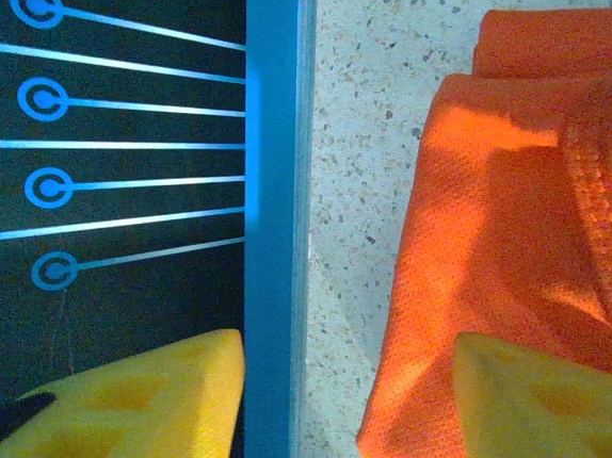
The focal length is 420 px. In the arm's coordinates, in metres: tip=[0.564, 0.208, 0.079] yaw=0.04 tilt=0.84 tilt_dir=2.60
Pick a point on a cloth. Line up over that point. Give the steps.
Cloth: at (541, 240)
Going straight down, the gripper lands at: (442, 312)
Gap right in the image ≈ 0.024 m
Gap up in the image ≈ 0.022 m
Image right, in the arm's axes = (cos(yaw), sin(yaw)) = (cos(0.04), sin(0.04)) = (0.999, 0.040)
Image up, in the arm's axes = (-sin(yaw), cos(yaw)) = (-0.040, 0.999)
Move = gap right · image right + gap up · image up = 0.024 · (0.999, 0.040) + 0.022 · (-0.040, 0.999) = (0.023, 0.023) m
Target = tip + move = (0.564, 0.208) + (0.023, 0.023) = (0.587, 0.231) m
Length of the move = √(0.023² + 0.023²) = 0.033 m
Lined up to begin with (within 0.02 m)? 0.033 ≥ 0.02, so no
